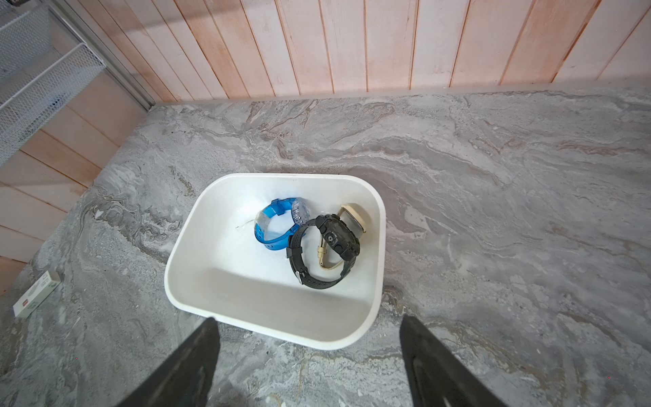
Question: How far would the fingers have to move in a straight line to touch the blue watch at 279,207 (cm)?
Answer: Approximately 24 cm.

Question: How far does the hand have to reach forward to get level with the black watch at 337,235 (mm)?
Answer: 132 mm from the fingertips.

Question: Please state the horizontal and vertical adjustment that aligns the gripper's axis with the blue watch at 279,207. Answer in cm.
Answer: Move the gripper 5 cm left and 6 cm down.

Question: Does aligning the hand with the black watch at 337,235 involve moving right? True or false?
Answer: True.

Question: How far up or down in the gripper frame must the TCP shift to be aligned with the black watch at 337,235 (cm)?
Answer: It's 5 cm down in the gripper's frame.

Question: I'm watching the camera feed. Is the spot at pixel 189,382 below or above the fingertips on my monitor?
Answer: In the photo, the spot at pixel 189,382 is below the fingertips.

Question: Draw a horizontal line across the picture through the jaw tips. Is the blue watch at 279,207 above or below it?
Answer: The blue watch at 279,207 appears above the jaw tips in the picture.

